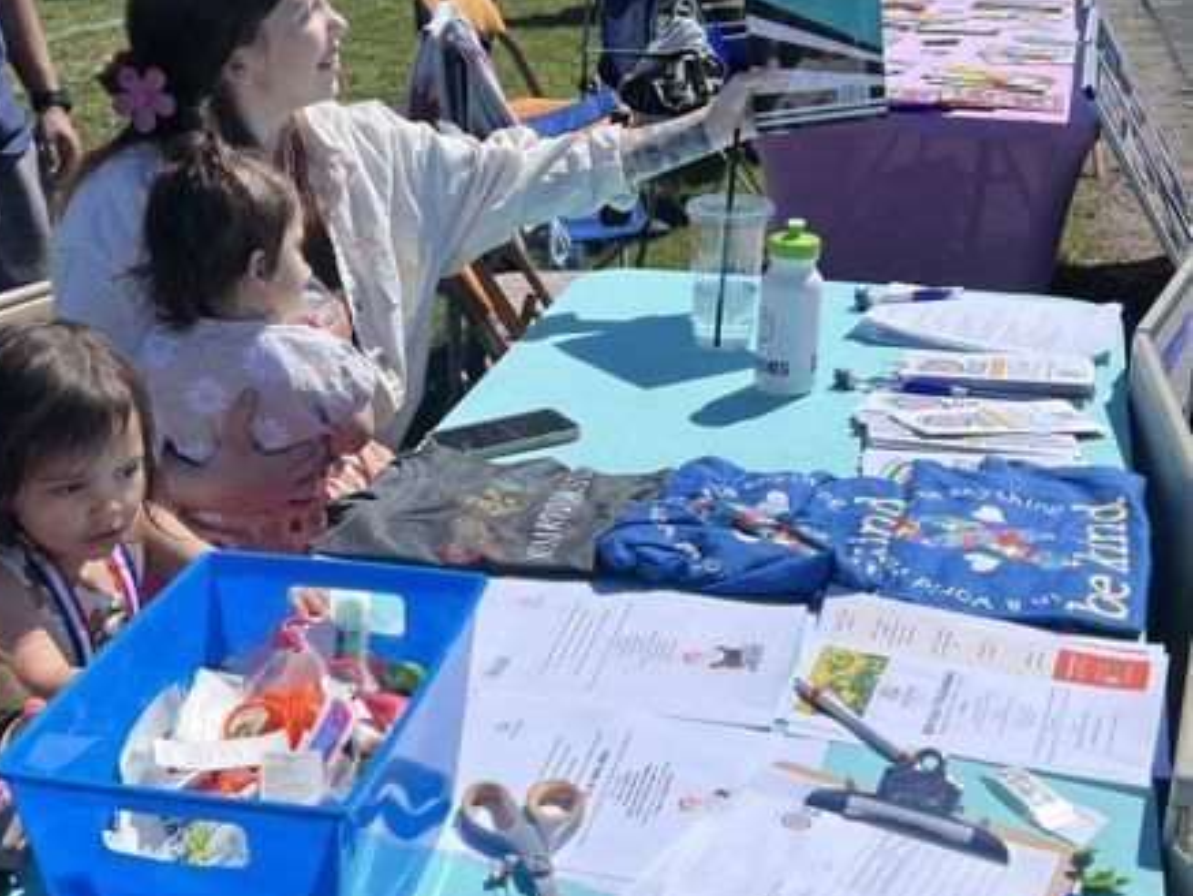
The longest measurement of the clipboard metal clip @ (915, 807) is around 0.14 m.
